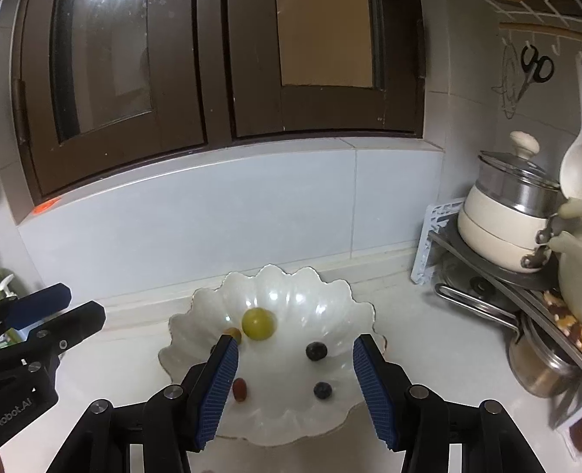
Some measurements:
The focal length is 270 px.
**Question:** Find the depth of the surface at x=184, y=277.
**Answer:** 41.8 cm.

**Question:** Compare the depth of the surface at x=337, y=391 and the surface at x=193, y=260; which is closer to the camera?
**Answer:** The surface at x=337, y=391 is the nearer one.

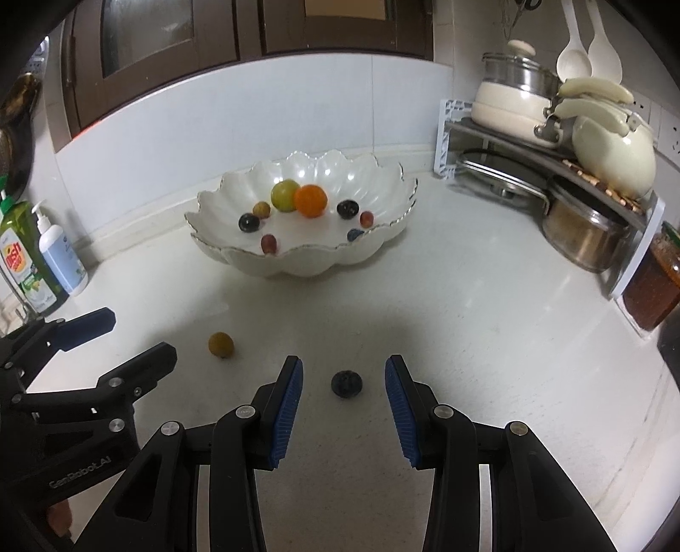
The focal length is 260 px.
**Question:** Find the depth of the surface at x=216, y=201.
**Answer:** 32.5 cm.

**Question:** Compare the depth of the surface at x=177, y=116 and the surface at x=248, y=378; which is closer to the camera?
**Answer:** The surface at x=248, y=378 is the nearer one.

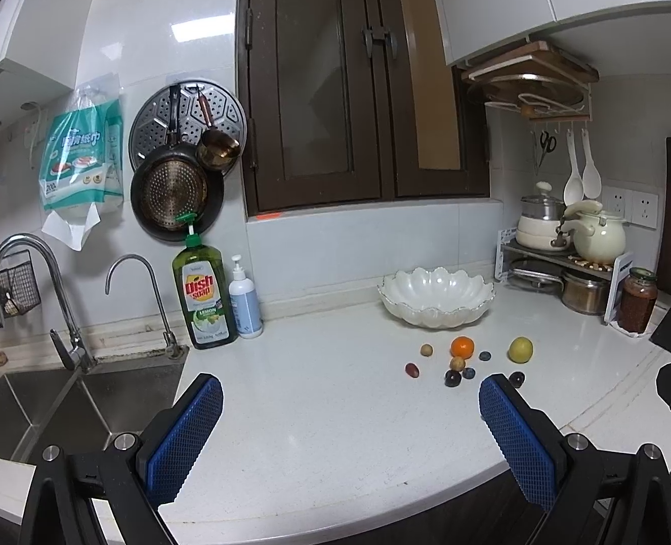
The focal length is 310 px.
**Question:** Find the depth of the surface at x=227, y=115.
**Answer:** 62.7 cm.

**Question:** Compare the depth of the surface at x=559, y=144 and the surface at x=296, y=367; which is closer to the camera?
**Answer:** The surface at x=296, y=367 is the nearer one.

